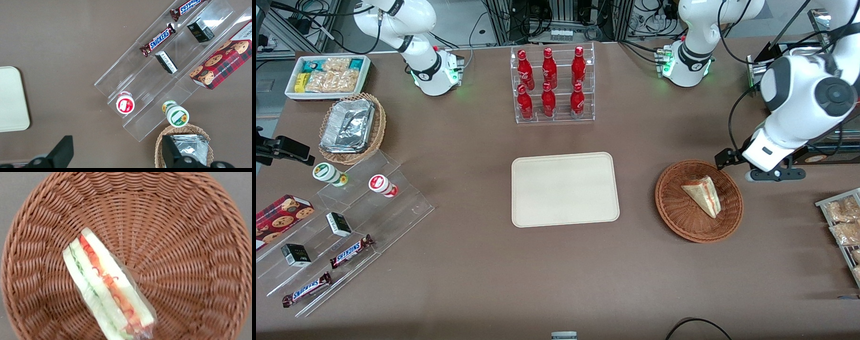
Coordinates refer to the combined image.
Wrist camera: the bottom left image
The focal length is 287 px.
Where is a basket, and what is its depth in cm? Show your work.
Pixel: (199, 226)
Opposite edges: (3, 298), (251, 248)
Apparent size = √((251 - 3)² + (298 - 248)²) = 253 px
Actual size ≈ 28.8 cm
Distance = focal length · actual size / apparent size = 287 · 28.8 / 253 = 32.7 cm
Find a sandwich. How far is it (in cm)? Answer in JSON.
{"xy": [110, 290], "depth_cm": 28.4}
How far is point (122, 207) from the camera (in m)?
0.353
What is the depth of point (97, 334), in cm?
38.3
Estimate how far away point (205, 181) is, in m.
0.305
